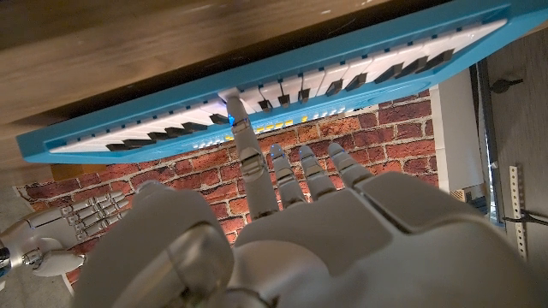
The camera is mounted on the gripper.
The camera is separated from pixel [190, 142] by 24.4 cm.
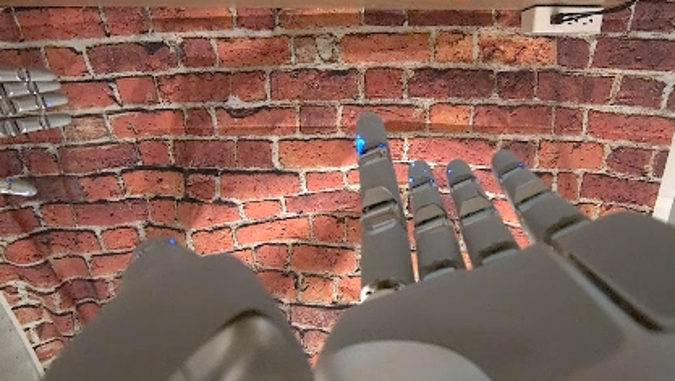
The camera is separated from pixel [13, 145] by 100.1 cm.
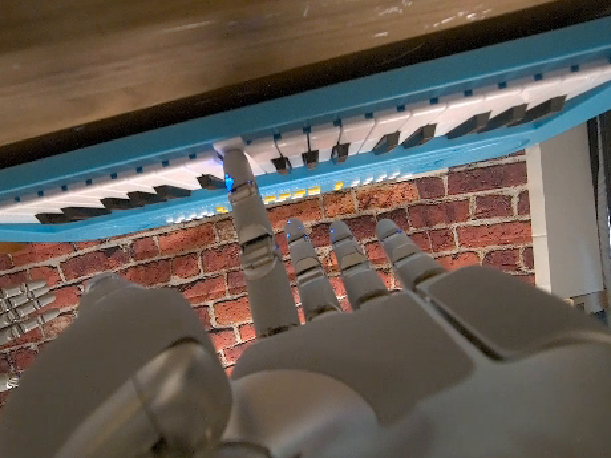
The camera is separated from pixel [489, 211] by 84.6 cm.
